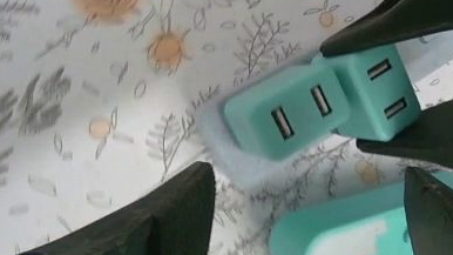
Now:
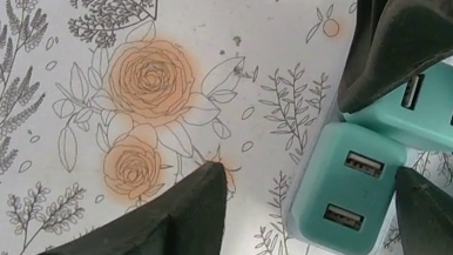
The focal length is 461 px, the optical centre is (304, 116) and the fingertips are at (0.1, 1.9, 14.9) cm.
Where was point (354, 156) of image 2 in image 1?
[317, 90]
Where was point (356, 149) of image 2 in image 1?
[322, 86]
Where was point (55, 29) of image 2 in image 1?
out of view
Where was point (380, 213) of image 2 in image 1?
[307, 140]
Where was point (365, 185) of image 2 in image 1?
[312, 114]
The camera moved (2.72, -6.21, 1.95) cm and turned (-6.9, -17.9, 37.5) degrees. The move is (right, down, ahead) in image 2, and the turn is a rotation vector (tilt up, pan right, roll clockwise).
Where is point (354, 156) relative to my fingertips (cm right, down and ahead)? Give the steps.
Same point in image 1: (317, 90)
Lens distortion: small
Corrected for the turn = (317, 90) rotated by (6.9, 17.9, -37.5) degrees = (419, -16)
Parallax in y = -16 - 156 = -172 px
Pixels from centre = -16 - 116 = -132 px
Depth = (focal length * move down - pixels from centre * move ahead) / parallax = (461 * (-6.21) - (-132) * 1.95) / (-172) = (-2862.81 - (-257.4)) / (-172) = -2605.41 / (-172) = 15.1 cm
Right of the camera = (x - centre x) * depth / focal length = (354 - 304) * 15.1 / 461 = 1.6 cm
Down from the camera = (y - centre y) * depth / focal length = (156 - 116) * 15.1 / 461 = 1.3 cm
Offset = (right, down, depth) - fingertips = (1.6, 1.3, 15.1) - (0.1, 1.9, 14.9) = (1.5, -0.6, 0.2) cm
Between the fingers? maybe
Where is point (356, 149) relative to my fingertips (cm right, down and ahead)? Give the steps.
Same point in image 1: (322, 86)
Lens distortion: small
Corrected for the turn = (322, 86) rotated by (6.9, 17.9, -37.5) degrees = (421, -23)
Parallax in y = -23 - 149 = -172 px
Pixels from centre = -23 - 116 = -139 px
Depth = (focal length * move down - pixels from centre * move ahead) / parallax = (461 * (-6.21) - (-139) * 1.95) / (-172) = (-2862.81 - (-271.05)) / (-172) = -2591.76 / (-172) = 15.1 cm
Right of the camera = (x - centre x) * depth / focal length = (356 - 304) * 15.1 / 461 = 1.7 cm
Down from the camera = (y - centre y) * depth / focal length = (149 - 116) * 15.1 / 461 = 1.1 cm
Offset = (right, down, depth) - fingertips = (1.7, 1.1, 15.1) - (0.1, 1.9, 14.9) = (1.6, -0.8, 0.2) cm
Between the fingers? maybe
